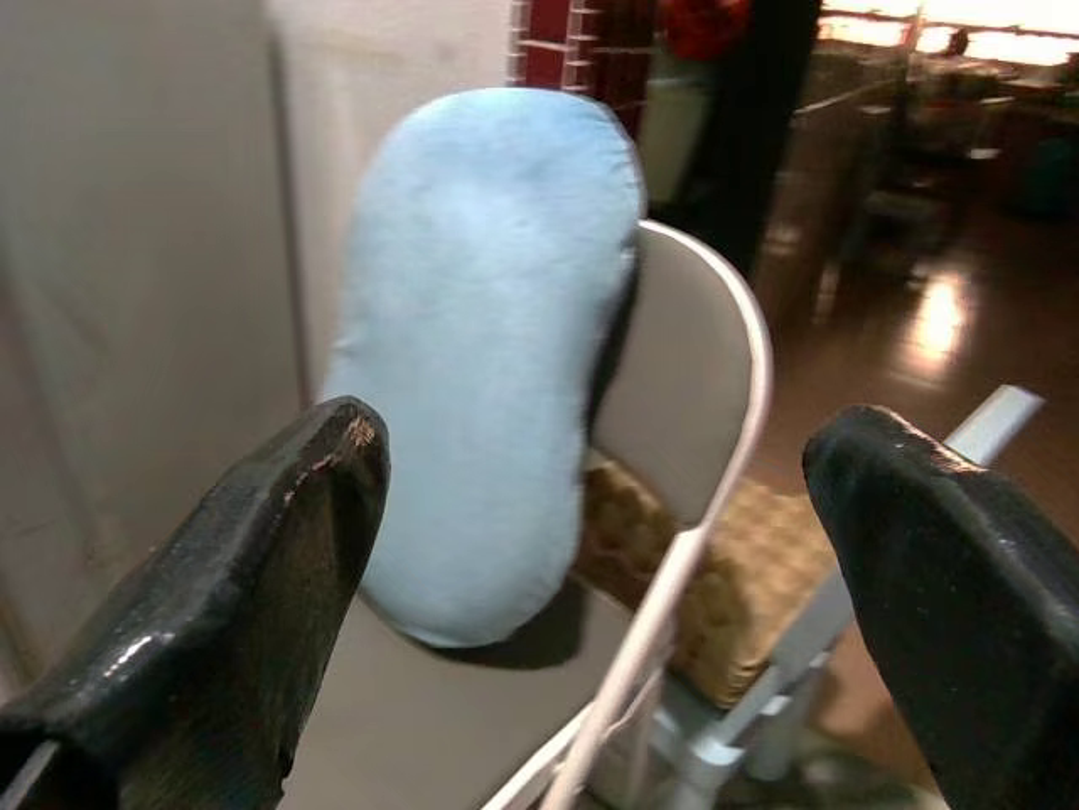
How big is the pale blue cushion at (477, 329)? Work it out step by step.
Real size ≈ 46.6 cm
Edges: (424, 640), (519, 89)
Size in pixels = √((519 - 424)² + (640 - 89)²) = 559 px
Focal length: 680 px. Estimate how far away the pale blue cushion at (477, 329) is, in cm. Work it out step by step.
Distance from the camera = focal length · real size / size in pixels = 680 · 46.6 / 559 = 56.7 cm
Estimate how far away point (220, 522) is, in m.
0.066
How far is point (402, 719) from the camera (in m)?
0.534
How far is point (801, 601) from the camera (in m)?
0.738
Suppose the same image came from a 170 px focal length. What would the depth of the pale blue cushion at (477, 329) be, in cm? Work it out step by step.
Distance from the camera = focal length · real size / size in pixels = 170 · 46.6 / 559 = 14.2 cm
